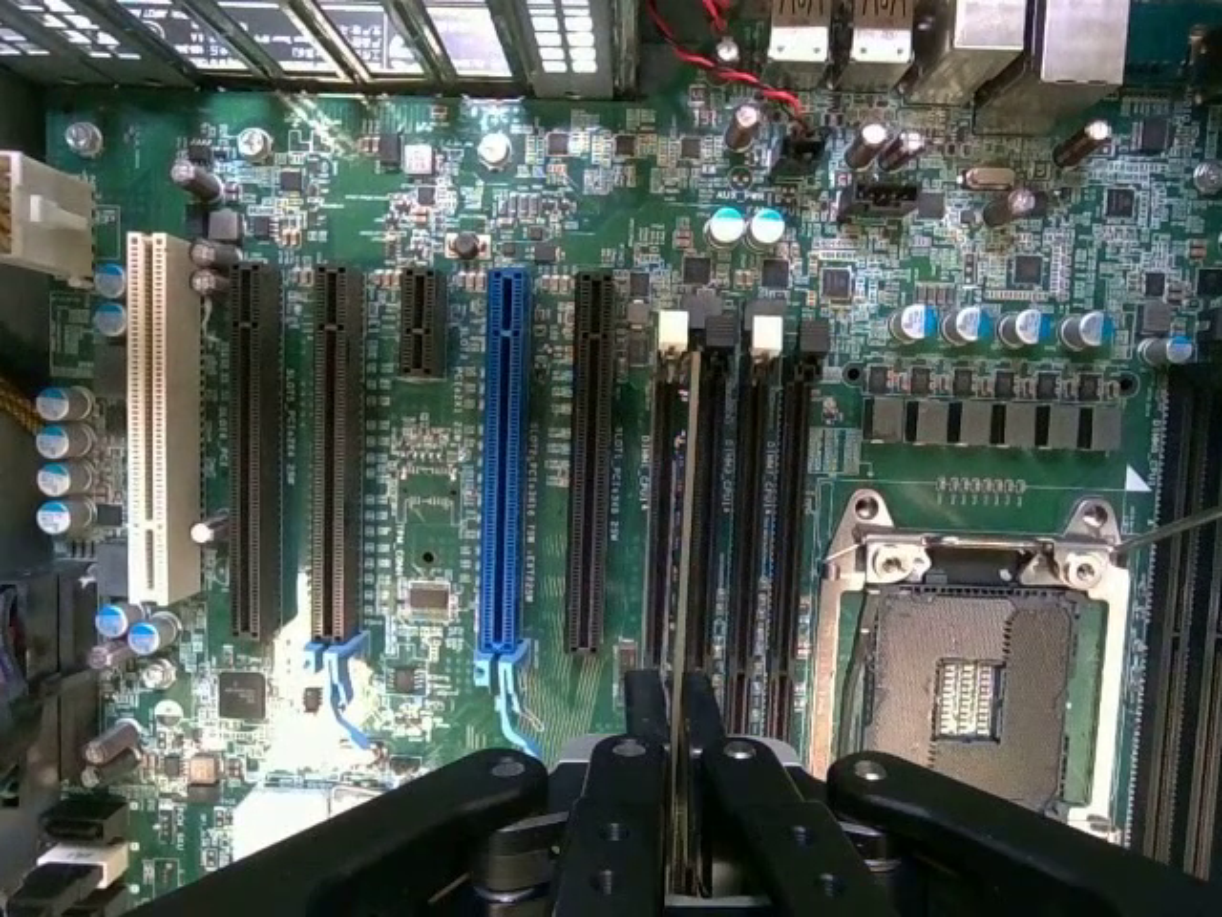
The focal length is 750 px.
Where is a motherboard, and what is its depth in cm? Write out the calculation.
Location: (548, 396)
Edge pixels: (90, 494), (1159, 474)
Size in pixels = sqrt((1159 - 90)**2 + (494 - 474)**2) = 1069 px
Actual size ~ 26.2 cm
Depth = focal length * actual size / size in pixels = 750 * 26.2 / 1069 = 18.4 cm
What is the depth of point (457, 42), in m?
0.16
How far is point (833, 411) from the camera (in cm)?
18.1
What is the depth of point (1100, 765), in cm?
18.5
